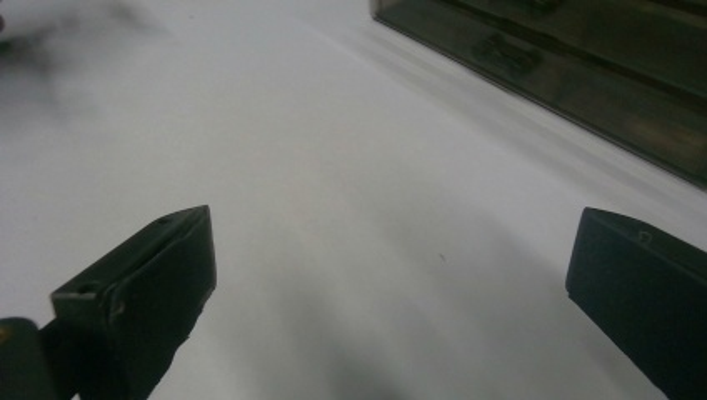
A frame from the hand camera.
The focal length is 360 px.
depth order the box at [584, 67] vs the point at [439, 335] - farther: The box at [584, 67]
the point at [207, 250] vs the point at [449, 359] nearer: The point at [207, 250]
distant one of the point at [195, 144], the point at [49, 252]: The point at [195, 144]
